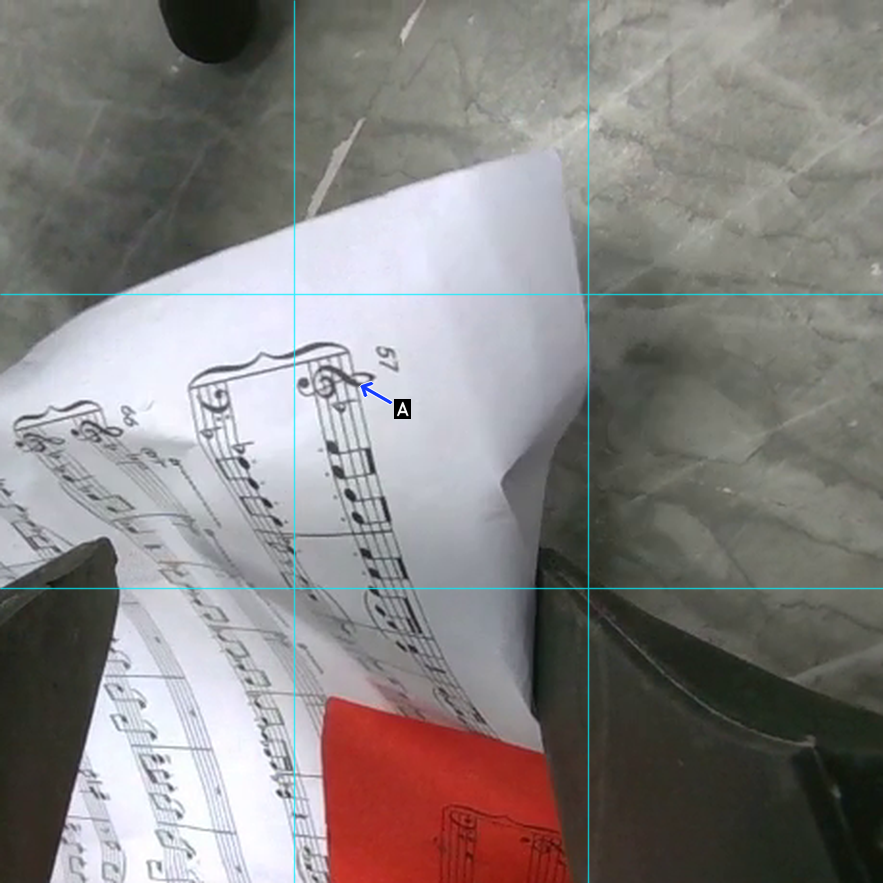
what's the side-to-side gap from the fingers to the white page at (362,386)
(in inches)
right 0.3 inches
